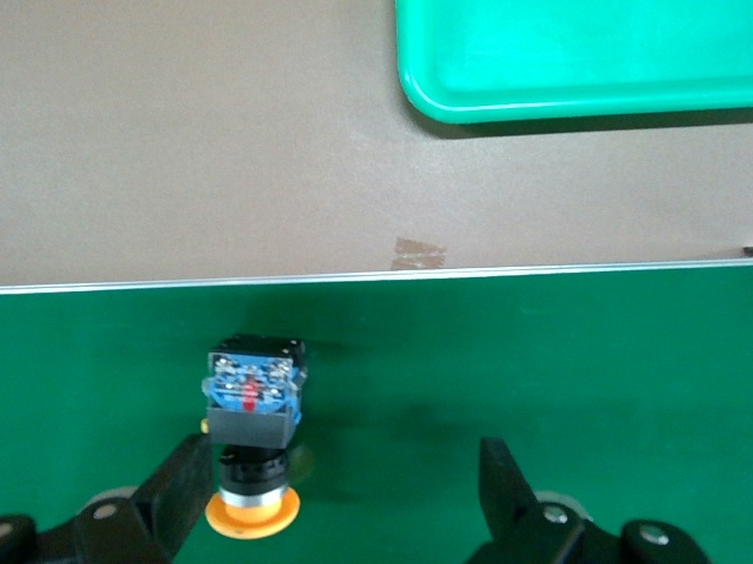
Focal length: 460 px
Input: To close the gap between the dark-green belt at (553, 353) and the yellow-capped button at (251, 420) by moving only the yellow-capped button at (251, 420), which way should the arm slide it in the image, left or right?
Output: right
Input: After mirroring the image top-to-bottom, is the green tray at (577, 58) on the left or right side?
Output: right
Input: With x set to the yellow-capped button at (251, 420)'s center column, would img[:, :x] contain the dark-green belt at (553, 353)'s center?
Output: no
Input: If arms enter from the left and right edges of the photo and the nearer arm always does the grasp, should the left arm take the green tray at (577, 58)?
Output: no
